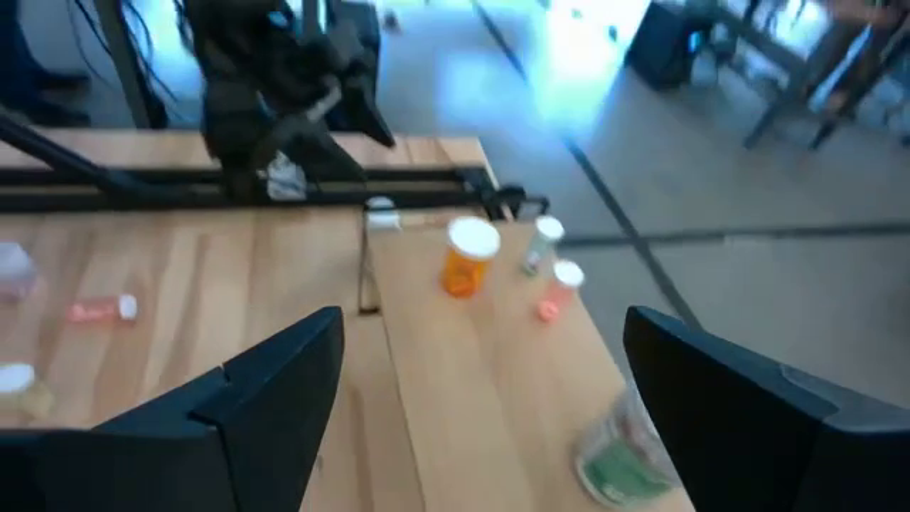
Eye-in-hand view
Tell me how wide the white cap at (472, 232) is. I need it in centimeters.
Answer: 4.4 cm
